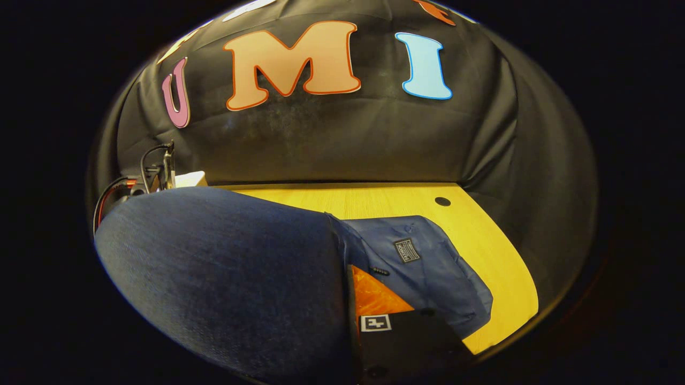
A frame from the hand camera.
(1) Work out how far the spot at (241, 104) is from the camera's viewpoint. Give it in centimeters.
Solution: That's 33.3 cm.
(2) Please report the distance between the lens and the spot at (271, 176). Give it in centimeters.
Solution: The spot at (271, 176) sits about 51.0 cm away.
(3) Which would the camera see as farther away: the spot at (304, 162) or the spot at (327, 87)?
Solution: The spot at (304, 162) is more distant.
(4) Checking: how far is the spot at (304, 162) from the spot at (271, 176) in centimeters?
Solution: The distance is about 12.4 cm.
